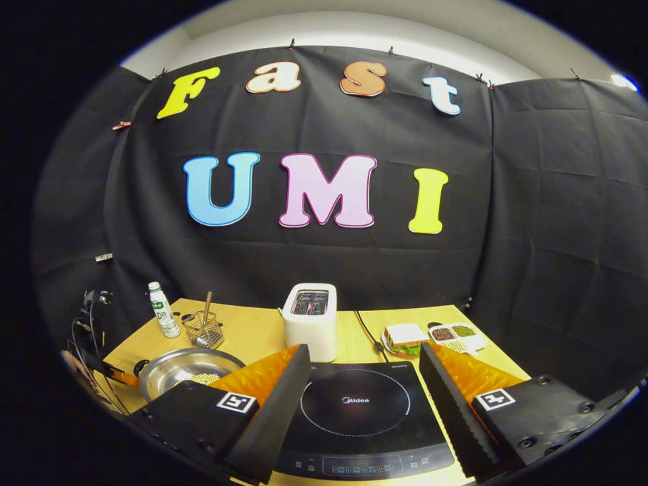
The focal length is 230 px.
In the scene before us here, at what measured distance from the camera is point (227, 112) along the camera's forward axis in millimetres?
767

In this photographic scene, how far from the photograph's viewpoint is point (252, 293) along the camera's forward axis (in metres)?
0.94

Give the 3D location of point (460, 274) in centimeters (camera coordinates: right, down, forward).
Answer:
(67.1, 18.0, 97.5)

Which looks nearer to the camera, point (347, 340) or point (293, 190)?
point (347, 340)

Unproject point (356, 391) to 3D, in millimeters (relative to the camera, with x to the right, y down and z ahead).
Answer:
(49, 334, 359)

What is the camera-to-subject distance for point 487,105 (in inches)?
31.35

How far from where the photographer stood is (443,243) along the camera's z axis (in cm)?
93.4

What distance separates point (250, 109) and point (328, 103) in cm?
33.6

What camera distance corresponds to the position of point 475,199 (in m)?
0.90

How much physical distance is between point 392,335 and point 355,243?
1.512 feet

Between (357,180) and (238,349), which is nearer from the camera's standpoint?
(238,349)

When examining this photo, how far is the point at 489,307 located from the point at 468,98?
130.1 cm

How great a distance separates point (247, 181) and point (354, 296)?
707 millimetres

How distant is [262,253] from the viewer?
907 mm

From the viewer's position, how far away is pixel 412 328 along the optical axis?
0.59 meters

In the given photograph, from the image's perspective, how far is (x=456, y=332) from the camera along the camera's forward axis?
0.57 metres

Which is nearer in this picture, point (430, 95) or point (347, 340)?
point (347, 340)
